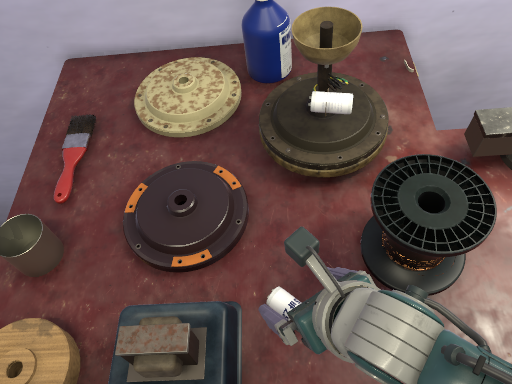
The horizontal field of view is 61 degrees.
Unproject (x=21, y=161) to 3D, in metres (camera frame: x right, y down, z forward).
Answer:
(-0.763, -0.099, 1.410)

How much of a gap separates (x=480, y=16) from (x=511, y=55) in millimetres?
167

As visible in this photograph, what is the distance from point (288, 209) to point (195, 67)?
40.8cm

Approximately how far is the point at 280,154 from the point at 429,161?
253mm

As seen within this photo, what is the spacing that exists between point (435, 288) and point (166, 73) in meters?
0.69

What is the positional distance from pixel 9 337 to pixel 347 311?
0.53 m

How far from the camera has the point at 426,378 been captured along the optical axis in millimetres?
286

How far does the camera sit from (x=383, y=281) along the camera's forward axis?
2.176 ft

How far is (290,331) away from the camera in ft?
1.40

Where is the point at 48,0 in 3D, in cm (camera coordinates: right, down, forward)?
(-45.7, -42.2, 95.4)

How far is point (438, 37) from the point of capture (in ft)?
3.43

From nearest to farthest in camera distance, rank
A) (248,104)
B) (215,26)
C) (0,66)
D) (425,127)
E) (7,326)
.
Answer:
(7,326)
(425,127)
(248,104)
(215,26)
(0,66)

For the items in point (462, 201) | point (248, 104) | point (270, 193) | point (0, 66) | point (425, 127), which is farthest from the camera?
point (0, 66)

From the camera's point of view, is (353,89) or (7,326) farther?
(353,89)

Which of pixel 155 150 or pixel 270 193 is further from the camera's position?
pixel 155 150

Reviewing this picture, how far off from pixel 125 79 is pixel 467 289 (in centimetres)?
82.8

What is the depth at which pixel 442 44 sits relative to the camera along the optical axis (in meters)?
1.06

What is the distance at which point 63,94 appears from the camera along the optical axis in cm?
100.1

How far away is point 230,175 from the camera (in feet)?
2.61

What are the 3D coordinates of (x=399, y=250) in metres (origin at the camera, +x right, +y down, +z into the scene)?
(0.210, 0.086, 0.635)

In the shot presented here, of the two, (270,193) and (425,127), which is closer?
(270,193)

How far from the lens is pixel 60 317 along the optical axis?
0.69m

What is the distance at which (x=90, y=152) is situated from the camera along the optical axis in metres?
0.89
